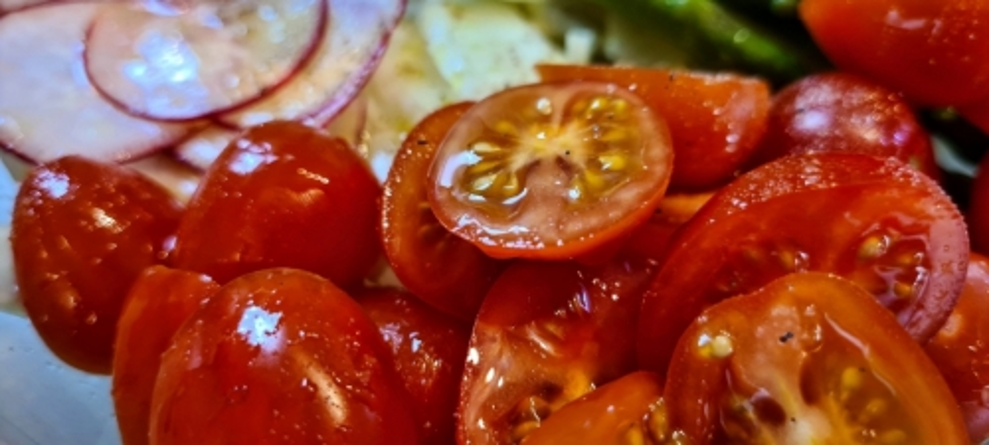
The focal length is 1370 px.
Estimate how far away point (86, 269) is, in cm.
14.3
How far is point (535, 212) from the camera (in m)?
0.135
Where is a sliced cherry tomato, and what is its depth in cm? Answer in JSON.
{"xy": [813, 236], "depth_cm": 13.0}
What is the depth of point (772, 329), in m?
0.119
